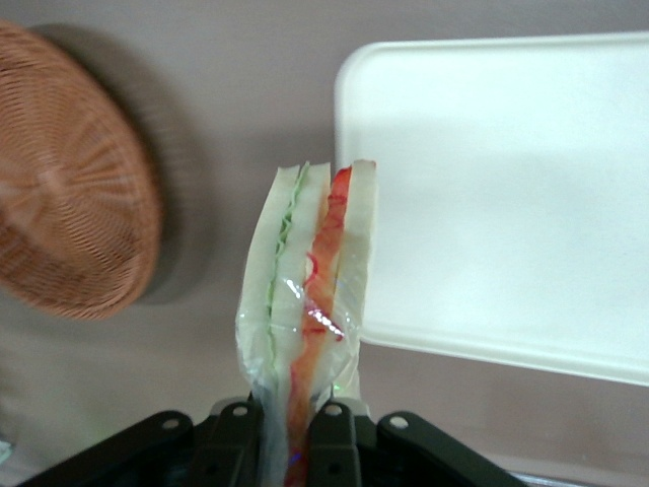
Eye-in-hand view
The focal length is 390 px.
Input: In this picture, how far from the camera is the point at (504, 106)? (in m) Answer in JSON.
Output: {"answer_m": 0.278}
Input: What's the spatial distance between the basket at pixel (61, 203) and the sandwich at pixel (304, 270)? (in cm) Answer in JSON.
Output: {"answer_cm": 41.0}
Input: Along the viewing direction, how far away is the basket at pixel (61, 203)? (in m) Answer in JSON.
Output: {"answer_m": 0.425}
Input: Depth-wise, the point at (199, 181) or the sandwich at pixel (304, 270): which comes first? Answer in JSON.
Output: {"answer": "sandwich at pixel (304, 270)"}
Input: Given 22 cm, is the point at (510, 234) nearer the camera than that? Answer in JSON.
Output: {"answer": false}
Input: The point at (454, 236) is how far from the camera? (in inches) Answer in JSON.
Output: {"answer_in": 13.0}
